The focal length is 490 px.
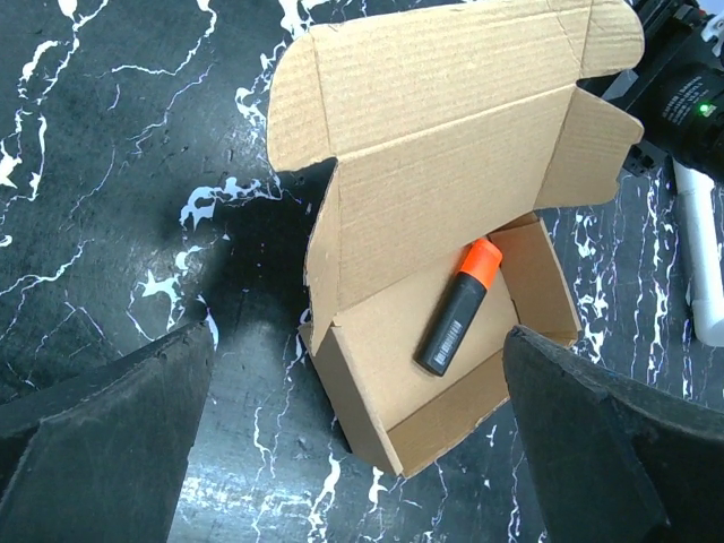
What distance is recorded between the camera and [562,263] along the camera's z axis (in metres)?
0.432

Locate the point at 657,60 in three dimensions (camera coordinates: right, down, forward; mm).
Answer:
(187, -133, 306)

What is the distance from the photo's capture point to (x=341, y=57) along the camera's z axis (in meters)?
0.186

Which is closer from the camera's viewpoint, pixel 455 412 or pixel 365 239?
pixel 365 239

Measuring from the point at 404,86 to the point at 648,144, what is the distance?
23.3 cm

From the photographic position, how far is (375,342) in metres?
0.325

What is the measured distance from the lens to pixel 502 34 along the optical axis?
0.774ft

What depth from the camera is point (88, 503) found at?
83 millimetres

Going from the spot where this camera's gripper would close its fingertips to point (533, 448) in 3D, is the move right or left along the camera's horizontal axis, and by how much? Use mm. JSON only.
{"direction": "right", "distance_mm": 45}

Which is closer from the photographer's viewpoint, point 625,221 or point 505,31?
point 505,31

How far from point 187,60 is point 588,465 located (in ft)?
0.944

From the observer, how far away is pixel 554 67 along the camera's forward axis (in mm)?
266

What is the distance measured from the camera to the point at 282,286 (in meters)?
0.299

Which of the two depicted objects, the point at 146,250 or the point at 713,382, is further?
the point at 713,382

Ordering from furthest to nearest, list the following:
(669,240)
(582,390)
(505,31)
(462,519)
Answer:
1. (669,240)
2. (462,519)
3. (505,31)
4. (582,390)

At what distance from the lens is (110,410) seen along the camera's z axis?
0.089m

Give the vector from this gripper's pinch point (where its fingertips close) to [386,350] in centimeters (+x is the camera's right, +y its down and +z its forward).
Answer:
(1.8, 3.4, 18.0)

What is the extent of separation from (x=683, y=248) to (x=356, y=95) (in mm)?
495

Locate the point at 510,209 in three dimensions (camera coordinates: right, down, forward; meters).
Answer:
(0.097, -0.040, 0.319)

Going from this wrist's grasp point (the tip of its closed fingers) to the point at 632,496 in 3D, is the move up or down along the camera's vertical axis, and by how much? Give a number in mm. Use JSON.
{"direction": "down", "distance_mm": 17}

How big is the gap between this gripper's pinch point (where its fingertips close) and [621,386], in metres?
0.076

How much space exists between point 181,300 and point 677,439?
24.7 centimetres

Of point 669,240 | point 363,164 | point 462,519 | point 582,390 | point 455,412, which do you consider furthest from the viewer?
point 669,240

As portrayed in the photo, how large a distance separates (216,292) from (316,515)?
0.147m

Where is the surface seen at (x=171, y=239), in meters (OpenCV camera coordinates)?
(-0.105, -0.018, 0.269)

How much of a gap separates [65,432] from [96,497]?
0.017m

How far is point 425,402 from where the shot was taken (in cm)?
34.0
